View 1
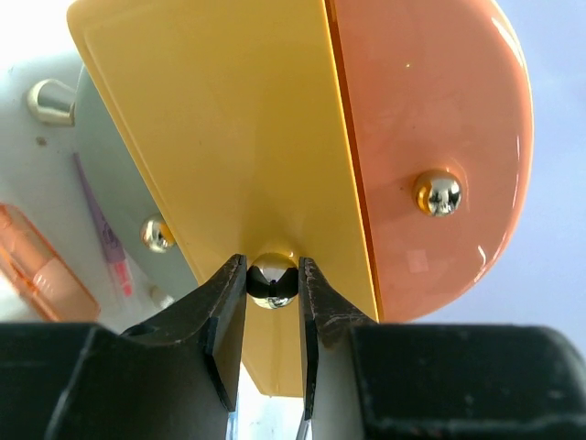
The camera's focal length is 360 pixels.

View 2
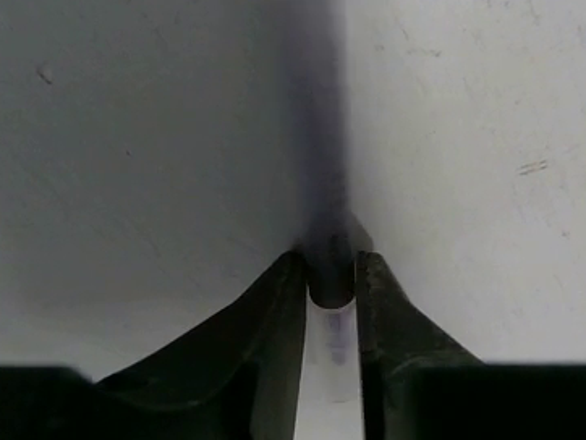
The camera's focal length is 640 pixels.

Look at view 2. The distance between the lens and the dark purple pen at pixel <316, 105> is 121 mm.
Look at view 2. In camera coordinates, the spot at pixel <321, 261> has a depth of 150 mm.
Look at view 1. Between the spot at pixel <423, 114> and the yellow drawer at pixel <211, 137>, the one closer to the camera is the yellow drawer at pixel <211, 137>.
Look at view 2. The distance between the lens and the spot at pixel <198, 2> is 106 mm.
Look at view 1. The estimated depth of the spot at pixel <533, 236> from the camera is 570 mm.
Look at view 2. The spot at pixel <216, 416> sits 61 mm from the camera.
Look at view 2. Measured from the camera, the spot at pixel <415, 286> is 160 mm away.
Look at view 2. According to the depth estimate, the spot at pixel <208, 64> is 113 mm from the camera.
